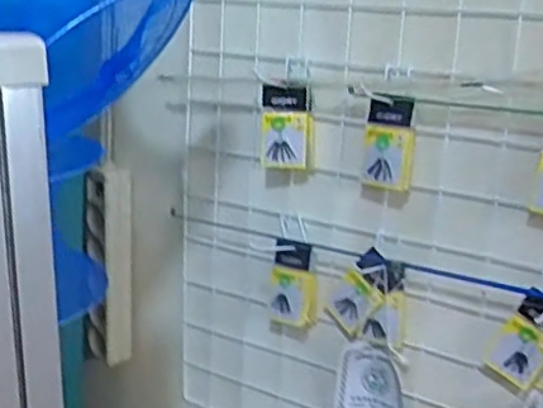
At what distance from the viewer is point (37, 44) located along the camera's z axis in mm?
435

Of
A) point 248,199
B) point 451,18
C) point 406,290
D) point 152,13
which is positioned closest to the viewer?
point 152,13

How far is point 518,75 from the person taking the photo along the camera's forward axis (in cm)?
64.7

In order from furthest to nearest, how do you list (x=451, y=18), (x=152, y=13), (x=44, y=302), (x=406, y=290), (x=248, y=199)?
(x=248, y=199) → (x=406, y=290) → (x=451, y=18) → (x=152, y=13) → (x=44, y=302)

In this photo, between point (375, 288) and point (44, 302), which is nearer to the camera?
point (44, 302)

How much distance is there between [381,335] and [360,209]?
138 millimetres

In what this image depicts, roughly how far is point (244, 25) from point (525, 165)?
0.35 meters

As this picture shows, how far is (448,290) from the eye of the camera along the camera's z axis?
2.424 feet

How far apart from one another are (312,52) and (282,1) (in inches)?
2.57

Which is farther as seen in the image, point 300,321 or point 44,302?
point 300,321

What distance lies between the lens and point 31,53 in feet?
1.42

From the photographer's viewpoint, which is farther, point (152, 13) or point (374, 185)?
point (374, 185)

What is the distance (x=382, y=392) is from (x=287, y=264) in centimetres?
17.7

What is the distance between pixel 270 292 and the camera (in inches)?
34.45

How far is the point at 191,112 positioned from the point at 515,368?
18.52 inches

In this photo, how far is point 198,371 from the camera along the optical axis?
963mm

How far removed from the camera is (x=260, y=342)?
903 millimetres

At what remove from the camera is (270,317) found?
879 mm

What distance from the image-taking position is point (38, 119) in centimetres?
44.4

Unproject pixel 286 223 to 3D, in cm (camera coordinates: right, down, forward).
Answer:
(1.8, 2.3, 84.4)

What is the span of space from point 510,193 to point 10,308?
45.5cm

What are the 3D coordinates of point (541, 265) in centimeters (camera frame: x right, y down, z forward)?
(25.8, 5.9, 68.9)

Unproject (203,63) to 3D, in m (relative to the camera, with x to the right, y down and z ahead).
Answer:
(-0.081, -0.165, 0.866)
